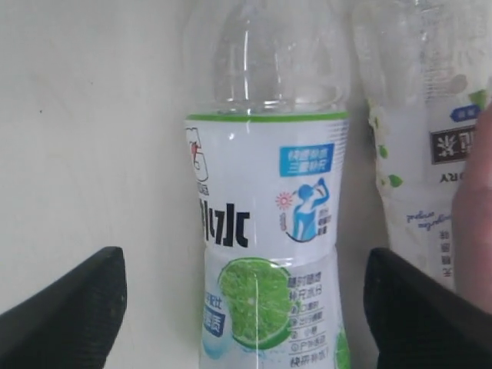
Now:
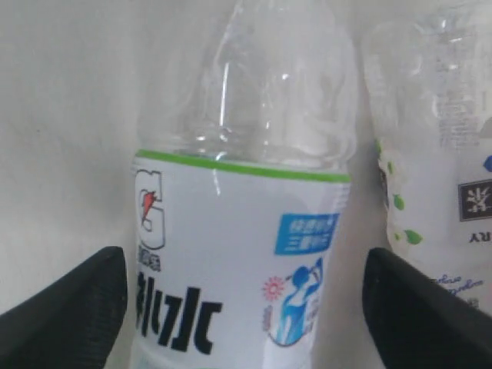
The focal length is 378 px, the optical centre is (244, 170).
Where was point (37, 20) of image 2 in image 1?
out of view
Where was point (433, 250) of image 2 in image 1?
[411, 190]
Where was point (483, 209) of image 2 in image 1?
[451, 154]
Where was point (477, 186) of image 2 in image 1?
[446, 134]
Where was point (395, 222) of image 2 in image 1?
[381, 169]
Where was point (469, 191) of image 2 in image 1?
[439, 138]
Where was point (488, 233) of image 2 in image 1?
[456, 174]
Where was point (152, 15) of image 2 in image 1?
out of view
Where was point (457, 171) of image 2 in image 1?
[429, 122]
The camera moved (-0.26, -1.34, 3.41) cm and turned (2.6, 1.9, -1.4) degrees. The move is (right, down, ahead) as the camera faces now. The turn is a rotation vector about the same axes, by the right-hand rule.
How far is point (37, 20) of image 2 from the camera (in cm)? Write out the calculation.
Same point in image 1: out of view, so can't triangulate
Depth ≈ 12.5 cm
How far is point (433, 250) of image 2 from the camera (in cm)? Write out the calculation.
Same point in image 1: (411, 190)
Lens distortion: small
With the camera's turn undone = (411, 190) rotated by (-2.6, -1.9, 1.4) degrees = (396, 211)
Shift in y = 211 − 250 = -39 px
Pixels from centre = 211 − 170 = 41 px
Depth = (focal length × move down − pixels from centre × move ahead) / shift = (378 × (-1.34) − 41 × 3.41) / (-39) = (-506.52 − 139.81) / (-39) = -646.33 / (-39) = 16.6 cm
